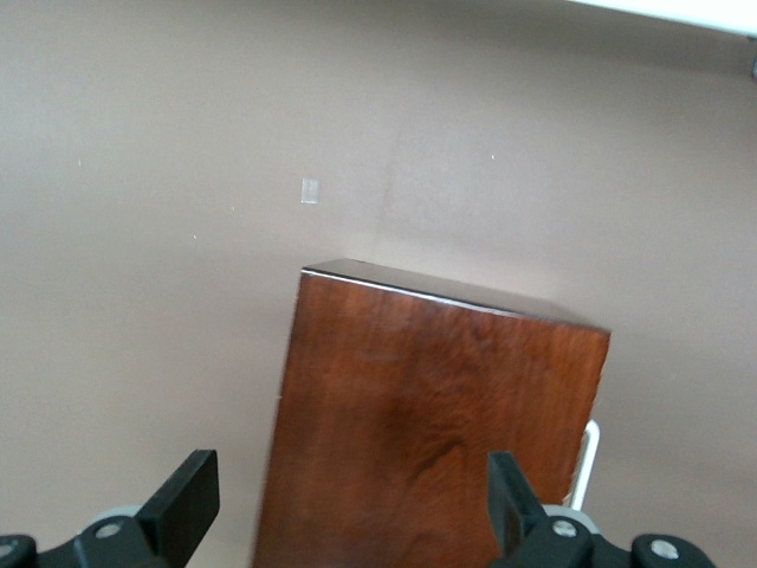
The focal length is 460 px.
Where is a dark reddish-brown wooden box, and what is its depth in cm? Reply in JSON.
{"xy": [432, 432], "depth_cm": 38.4}
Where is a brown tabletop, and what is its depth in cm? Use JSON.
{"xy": [154, 237], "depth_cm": 60.6}
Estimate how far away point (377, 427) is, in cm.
38.7
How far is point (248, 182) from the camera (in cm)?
58.8
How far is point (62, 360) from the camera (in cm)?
63.4
